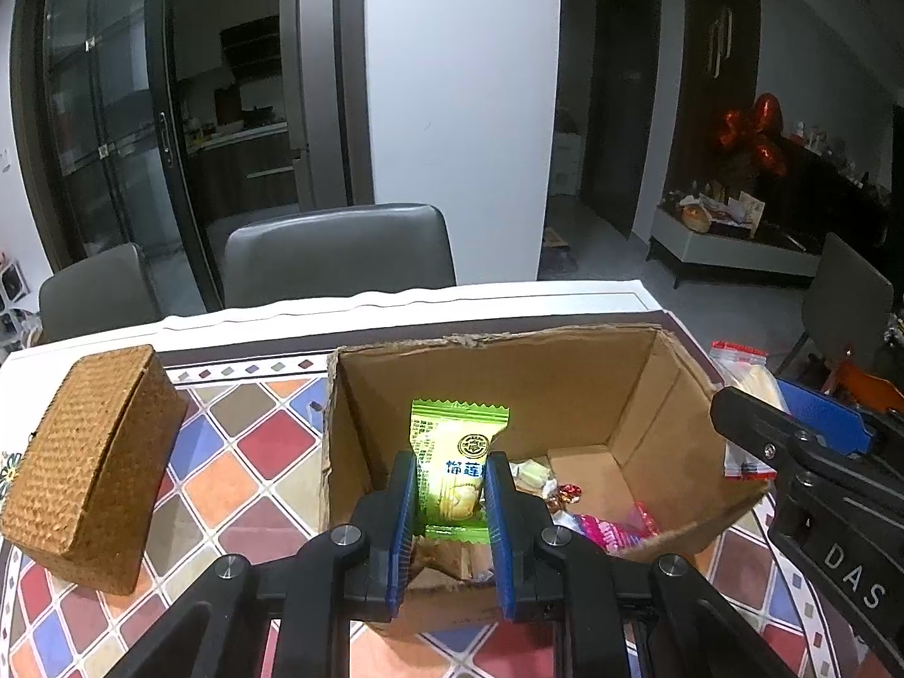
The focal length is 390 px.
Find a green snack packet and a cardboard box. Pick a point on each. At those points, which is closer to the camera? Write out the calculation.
Green snack packet: at (449, 435), depth ≈ 11.9 cm
Cardboard box: at (613, 404), depth ≈ 30.1 cm
Comparison: 11.9 < 30.1
Answer: green snack packet
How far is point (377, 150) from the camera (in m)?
1.055
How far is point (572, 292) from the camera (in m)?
0.565
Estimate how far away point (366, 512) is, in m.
0.088
